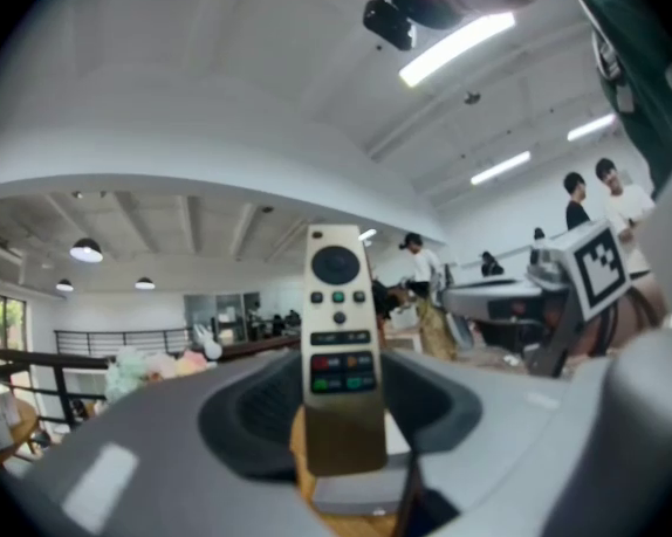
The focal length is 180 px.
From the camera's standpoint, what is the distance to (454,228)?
3.836 meters

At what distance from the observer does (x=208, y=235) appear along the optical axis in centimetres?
434.6

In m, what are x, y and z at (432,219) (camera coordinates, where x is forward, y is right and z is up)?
(3.686, 2.248, 1.140)

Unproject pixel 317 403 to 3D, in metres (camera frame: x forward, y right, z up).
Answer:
(0.080, -0.010, -0.071)

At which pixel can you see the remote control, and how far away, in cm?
[341, 351], 9.3 cm

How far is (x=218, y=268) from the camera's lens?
18.308 ft

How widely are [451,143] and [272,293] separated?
6956 mm

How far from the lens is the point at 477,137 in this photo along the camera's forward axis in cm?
213.6

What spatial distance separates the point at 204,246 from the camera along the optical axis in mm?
4821

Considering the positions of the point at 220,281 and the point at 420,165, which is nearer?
the point at 420,165

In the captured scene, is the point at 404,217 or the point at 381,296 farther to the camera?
the point at 404,217

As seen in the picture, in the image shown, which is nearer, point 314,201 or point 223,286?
point 314,201

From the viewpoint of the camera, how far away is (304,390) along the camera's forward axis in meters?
0.082

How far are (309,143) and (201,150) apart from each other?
1208 mm

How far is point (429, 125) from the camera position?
6.398 feet

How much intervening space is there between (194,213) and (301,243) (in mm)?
3181

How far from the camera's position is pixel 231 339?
18.779 feet

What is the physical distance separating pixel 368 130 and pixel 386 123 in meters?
0.313
